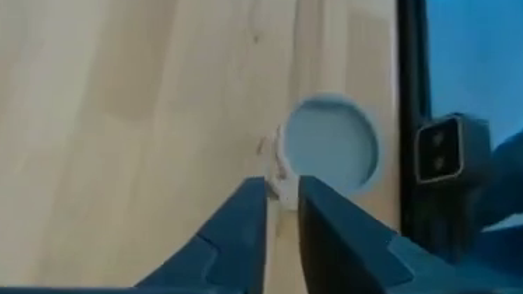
* **the near-edge can at pixel (330, 139) forward separation from fingertips along the tool axis:** 157 mm
* **the near-edge can at pixel (330, 139) left or right of hand:** Right
